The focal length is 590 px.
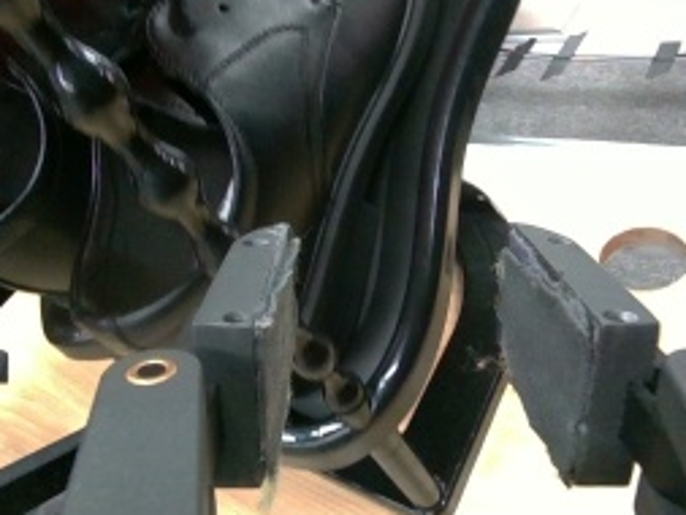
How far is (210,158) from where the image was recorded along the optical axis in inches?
7.90

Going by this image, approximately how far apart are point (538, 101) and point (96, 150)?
57.37 inches

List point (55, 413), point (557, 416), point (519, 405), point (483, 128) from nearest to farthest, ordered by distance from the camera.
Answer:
point (557, 416)
point (519, 405)
point (55, 413)
point (483, 128)

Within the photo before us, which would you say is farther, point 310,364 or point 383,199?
point 383,199

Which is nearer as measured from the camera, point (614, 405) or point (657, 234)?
point (614, 405)

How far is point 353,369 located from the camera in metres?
0.238

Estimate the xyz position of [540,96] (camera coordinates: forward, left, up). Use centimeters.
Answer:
(151.3, -51.5, 42.1)

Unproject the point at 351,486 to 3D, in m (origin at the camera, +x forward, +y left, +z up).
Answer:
(0.321, -0.004, -0.123)

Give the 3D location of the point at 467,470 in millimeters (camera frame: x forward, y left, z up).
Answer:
(303, -64, -108)

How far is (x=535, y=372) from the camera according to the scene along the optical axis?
0.088 metres

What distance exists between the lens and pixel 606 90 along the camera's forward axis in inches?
56.17

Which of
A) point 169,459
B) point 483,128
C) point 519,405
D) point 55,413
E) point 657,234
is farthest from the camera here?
point 483,128

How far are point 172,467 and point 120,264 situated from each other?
0.588ft

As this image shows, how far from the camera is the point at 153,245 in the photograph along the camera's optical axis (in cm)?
22.3

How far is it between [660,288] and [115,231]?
11.44 inches

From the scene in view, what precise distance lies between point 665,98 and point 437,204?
53.15 inches

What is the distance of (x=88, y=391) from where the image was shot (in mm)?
467

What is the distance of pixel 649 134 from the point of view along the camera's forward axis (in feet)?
4.203

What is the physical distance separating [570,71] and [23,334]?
1.446 meters

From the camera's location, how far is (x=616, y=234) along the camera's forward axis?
365mm

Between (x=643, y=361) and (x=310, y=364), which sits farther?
(x=310, y=364)

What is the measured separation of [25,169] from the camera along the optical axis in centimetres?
30.9

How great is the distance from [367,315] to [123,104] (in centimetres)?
14.4
